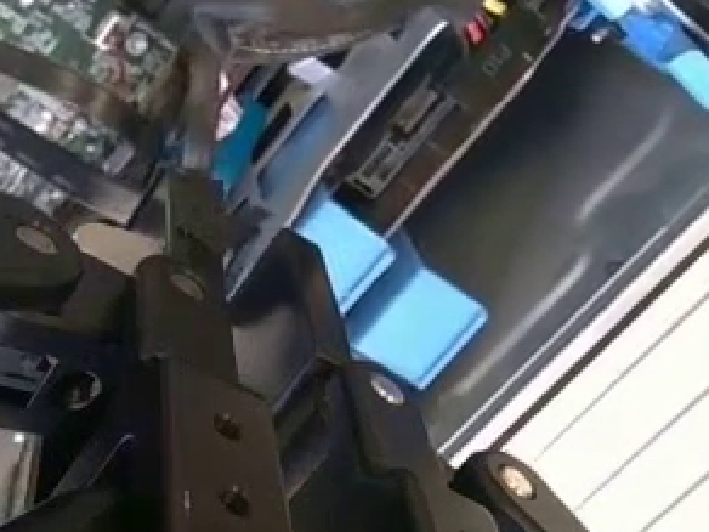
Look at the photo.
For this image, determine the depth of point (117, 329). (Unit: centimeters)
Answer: 10.7 cm
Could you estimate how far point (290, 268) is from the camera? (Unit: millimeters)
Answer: 145 mm
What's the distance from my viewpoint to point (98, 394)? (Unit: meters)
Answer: 0.107 m
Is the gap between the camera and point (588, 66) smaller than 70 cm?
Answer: yes
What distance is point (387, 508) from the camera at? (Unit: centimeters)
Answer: 9.9 cm
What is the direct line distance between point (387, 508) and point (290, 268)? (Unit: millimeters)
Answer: 53 mm
